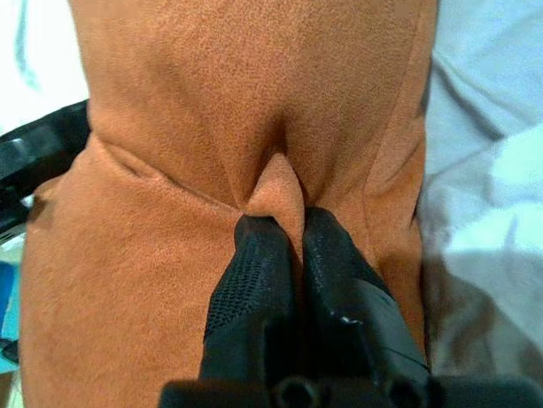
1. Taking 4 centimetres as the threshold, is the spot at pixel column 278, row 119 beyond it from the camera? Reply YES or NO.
YES
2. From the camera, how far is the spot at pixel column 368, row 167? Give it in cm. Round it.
approx. 11 centimetres
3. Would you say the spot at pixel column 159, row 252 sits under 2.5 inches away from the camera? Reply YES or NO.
NO
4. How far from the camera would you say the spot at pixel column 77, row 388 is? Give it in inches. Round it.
approx. 5 inches
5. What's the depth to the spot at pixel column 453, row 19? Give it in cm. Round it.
approx. 11 centimetres
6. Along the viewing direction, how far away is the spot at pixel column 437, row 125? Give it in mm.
approx. 117 millimetres
